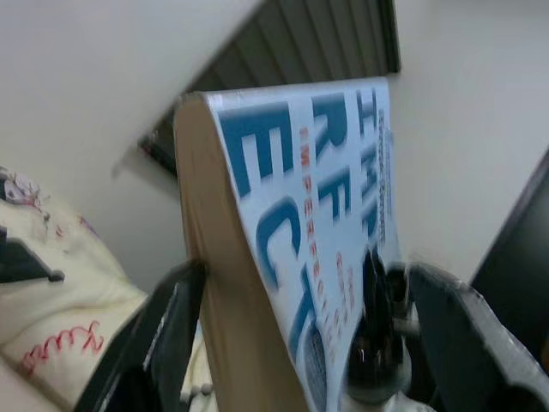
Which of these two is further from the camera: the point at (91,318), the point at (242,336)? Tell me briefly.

the point at (91,318)

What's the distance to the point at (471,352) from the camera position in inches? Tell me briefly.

I'd estimate 2.9 in.

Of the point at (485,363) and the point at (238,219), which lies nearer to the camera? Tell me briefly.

Going with the point at (485,363).

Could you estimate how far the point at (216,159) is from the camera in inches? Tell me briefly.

Looks like 3.5 in.

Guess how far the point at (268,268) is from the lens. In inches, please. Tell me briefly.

Around 4.0 in.

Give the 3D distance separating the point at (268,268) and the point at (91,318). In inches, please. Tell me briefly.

roughly 21.1 in

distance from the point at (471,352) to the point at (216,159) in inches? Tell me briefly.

Around 2.9 in.

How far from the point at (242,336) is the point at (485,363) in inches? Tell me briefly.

It comes to 2.6 in.

